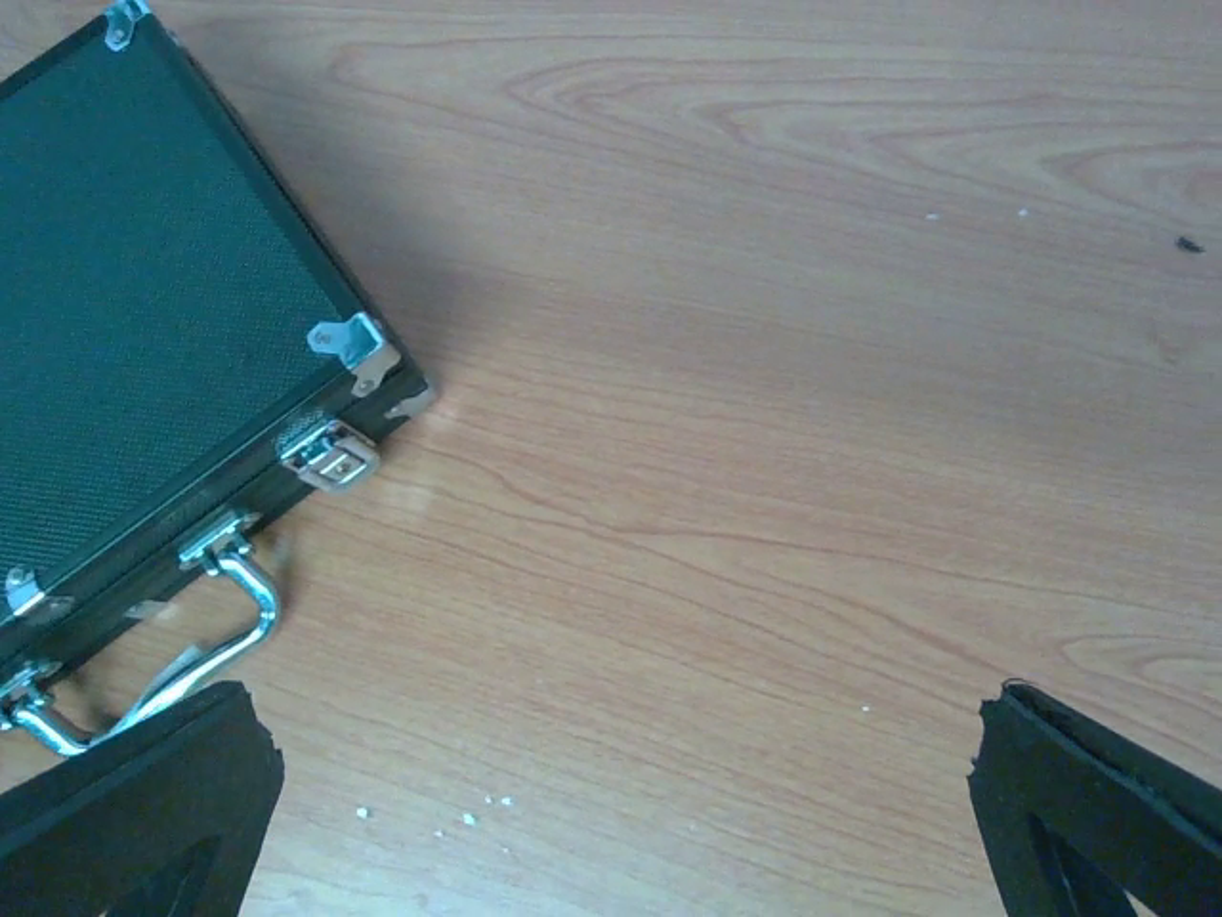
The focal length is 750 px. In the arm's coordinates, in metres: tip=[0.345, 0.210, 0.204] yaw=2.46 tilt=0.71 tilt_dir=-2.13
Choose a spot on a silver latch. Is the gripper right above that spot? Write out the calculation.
Silver latch: at (333, 457)
Spot straight below the gripper: (676, 678)
Offset right in the image ≈ -0.126 m
Offset up in the image ≈ 0.078 m
Image right, in the arm's axes = (cos(yaw), sin(yaw)) = (cos(2.46), sin(2.46)) = (-0.777, 0.630)
Image up, in the arm's axes = (-sin(yaw), cos(yaw)) = (-0.630, -0.777)
Move = offset right · image right + offset up · image up = -0.126 · (-0.777, 0.630) + 0.078 · (-0.630, -0.777) = (0.049, -0.140) m
Target = tip + move = (0.345, 0.210) + (0.049, -0.140) = (0.394, 0.070) m
Distance to move = √(0.049² + (-0.140)²) = 0.148 m
Lined up (within 0.02 m)? 0.148 ≥ 0.02, so no
